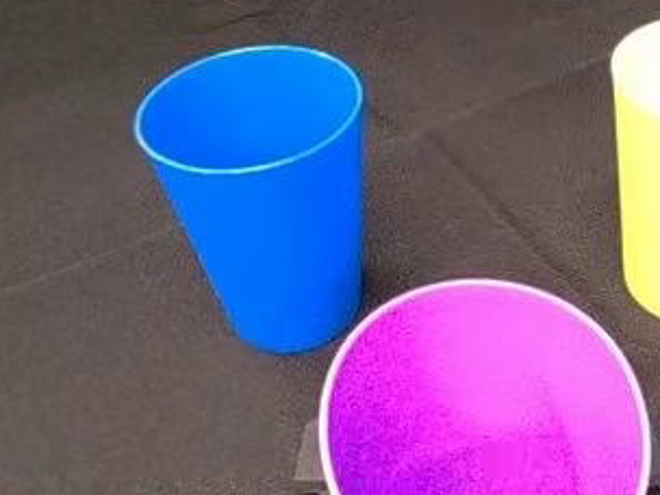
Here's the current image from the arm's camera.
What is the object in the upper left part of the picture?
A blue cup
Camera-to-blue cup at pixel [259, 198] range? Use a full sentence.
Looking through the camera, the blue cup at pixel [259, 198] is about 223 mm away.
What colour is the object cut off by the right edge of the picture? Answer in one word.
Yellow
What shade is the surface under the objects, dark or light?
Dark
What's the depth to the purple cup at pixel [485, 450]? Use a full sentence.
In camera coordinates, the purple cup at pixel [485, 450] has a depth of 191 mm.
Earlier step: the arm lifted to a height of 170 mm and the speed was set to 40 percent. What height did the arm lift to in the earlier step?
170 mm
